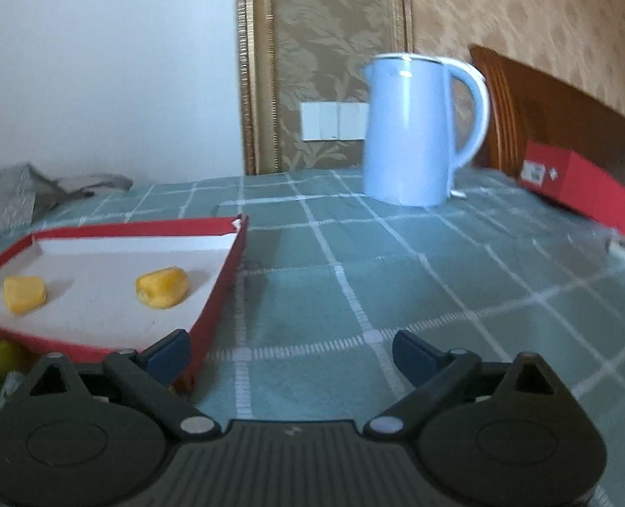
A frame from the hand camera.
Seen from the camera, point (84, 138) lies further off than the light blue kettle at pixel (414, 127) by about 20.4 cm.
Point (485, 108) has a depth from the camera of 39.5 cm.
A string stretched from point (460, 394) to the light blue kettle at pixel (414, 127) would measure 44.1 cm.
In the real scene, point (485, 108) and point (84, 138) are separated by 88.3 cm, point to point.
